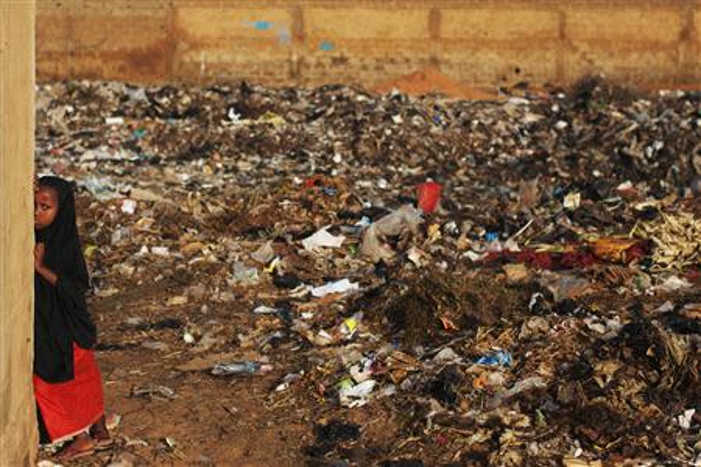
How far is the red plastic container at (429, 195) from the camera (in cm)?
1162.5
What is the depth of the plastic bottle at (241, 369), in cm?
779.3
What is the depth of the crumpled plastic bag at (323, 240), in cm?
1042.6
